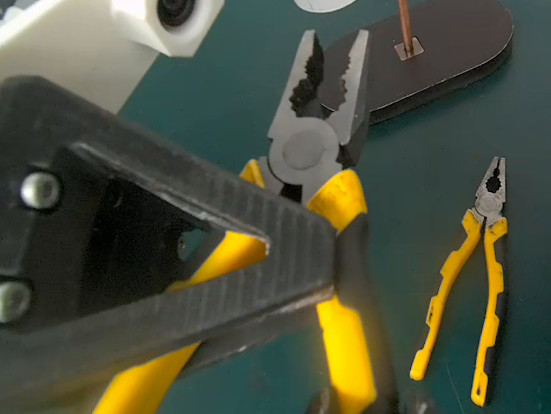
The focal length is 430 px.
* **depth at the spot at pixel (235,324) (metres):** 0.098
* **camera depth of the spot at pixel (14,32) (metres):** 0.129
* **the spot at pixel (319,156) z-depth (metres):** 0.120
